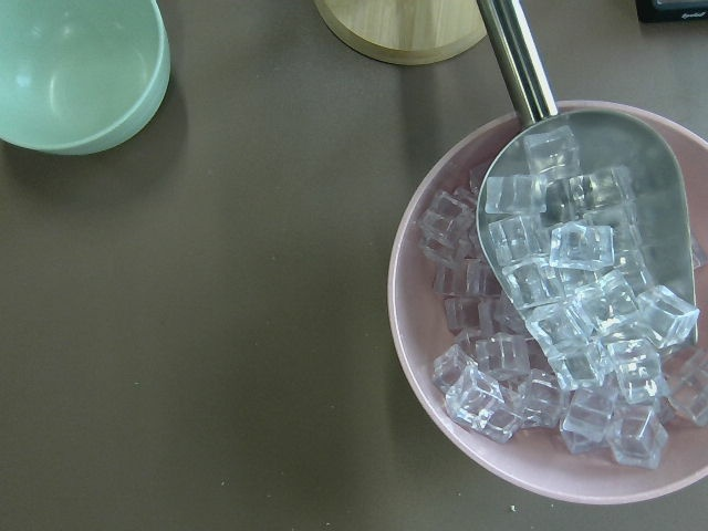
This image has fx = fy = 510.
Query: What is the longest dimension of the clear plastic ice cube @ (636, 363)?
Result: 3.1 centimetres
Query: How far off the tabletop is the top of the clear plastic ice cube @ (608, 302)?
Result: 9.4 centimetres
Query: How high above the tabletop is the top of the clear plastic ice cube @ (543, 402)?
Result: 7.0 centimetres
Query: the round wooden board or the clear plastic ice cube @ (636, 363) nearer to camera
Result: The clear plastic ice cube
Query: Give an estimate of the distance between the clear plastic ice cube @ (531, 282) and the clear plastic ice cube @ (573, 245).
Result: 2.8 centimetres
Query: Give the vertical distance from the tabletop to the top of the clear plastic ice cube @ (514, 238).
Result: 8.9 centimetres
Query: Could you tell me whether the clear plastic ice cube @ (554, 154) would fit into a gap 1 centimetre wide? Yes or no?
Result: No
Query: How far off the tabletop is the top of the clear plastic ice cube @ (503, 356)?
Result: 6.1 centimetres
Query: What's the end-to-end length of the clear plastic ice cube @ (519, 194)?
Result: 3.2 centimetres
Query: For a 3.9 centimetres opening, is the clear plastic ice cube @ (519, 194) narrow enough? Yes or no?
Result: Yes
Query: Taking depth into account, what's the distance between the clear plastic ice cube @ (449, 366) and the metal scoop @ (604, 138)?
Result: 14.5 centimetres
